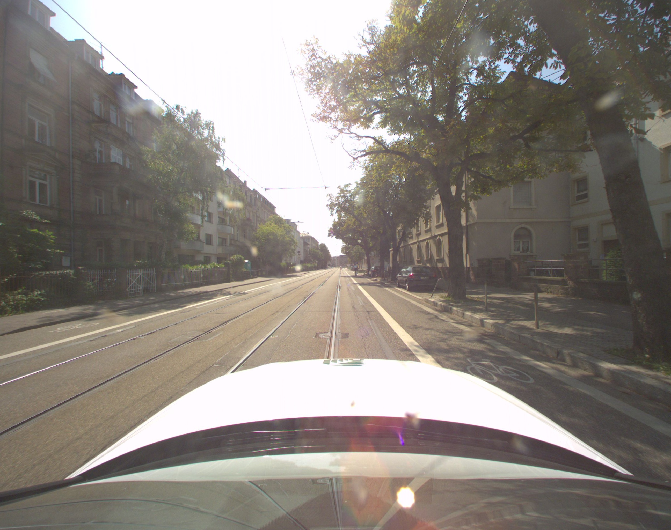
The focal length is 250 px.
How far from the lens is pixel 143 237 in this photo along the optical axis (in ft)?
64.0

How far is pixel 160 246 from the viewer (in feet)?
72.4

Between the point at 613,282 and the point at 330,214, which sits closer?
the point at 613,282

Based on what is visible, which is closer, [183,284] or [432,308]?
[432,308]

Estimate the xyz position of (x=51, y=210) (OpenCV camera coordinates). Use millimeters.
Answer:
(-17244, -3113, 14975)

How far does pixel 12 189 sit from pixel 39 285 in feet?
28.0

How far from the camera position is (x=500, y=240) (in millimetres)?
16082

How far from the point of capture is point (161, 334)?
232 inches

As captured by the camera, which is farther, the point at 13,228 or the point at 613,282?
the point at 13,228

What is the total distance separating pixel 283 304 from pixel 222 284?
49.8 ft

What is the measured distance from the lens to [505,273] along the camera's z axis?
559 inches

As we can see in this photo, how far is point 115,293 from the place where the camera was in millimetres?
12712

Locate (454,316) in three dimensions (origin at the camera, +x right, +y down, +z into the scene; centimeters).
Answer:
(349, 159, 766)

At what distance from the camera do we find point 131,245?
1851cm

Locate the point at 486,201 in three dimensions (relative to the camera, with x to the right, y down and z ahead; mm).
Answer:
(9374, -3887, 16083)

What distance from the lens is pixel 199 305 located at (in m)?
10.6

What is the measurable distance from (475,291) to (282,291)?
10.8 metres

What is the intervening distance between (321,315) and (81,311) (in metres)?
9.05

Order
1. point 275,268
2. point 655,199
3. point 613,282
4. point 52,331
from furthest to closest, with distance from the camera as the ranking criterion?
point 275,268 > point 655,199 > point 613,282 > point 52,331

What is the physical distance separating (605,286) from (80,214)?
27352mm

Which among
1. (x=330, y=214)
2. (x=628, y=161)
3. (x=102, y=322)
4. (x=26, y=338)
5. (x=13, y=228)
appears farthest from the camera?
(x=330, y=214)

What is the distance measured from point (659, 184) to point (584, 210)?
11.8ft

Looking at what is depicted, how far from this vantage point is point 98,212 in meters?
18.0
